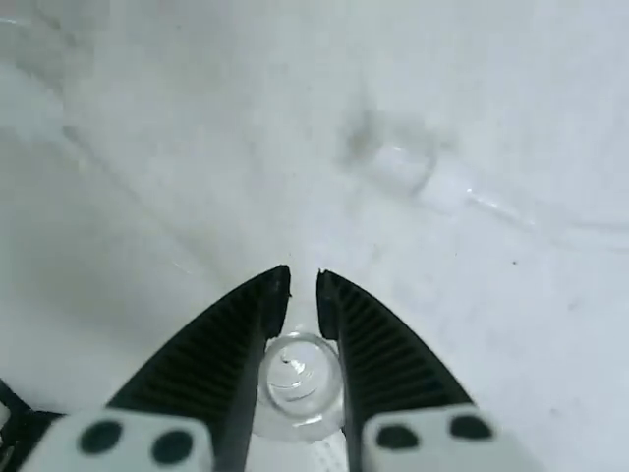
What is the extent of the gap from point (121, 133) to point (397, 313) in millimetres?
155

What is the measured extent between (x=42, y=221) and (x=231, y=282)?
0.302ft

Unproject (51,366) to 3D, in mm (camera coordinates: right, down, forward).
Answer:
(-165, 78, 268)

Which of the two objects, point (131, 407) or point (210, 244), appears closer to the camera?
point (131, 407)

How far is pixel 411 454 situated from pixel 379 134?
133 millimetres

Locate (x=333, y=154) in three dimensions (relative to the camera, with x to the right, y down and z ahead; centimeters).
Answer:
(0.4, -3.4, 18.5)

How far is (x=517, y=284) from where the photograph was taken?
0.22 m

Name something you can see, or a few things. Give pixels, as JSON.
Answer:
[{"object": "untopped clear bottle", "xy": [296, 378]}]

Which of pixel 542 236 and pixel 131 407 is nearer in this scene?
pixel 131 407

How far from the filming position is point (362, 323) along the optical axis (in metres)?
0.11

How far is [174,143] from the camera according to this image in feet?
0.61

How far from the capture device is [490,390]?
10.31 inches

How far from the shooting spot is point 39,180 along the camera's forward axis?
0.20 metres

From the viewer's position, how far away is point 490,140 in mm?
178

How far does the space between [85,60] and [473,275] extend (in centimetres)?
19.1

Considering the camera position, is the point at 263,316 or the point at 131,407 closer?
the point at 131,407

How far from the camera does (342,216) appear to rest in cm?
20.1

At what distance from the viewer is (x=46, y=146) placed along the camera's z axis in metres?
0.19
